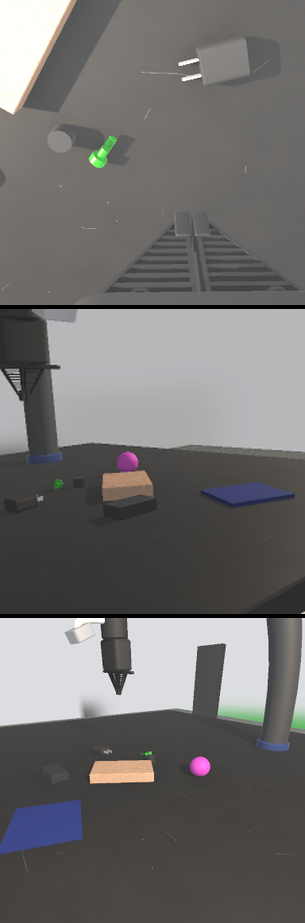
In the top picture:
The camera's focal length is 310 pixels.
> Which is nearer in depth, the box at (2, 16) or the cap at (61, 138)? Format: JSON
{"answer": "box"}
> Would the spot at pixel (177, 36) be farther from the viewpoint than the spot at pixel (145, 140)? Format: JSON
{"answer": false}
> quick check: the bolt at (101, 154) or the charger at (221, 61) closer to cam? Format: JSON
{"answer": "charger"}
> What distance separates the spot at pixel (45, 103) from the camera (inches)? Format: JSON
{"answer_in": 10.8}
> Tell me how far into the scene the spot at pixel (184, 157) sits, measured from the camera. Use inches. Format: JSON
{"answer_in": 11.7}
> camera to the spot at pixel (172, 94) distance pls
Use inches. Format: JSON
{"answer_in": 10.6}
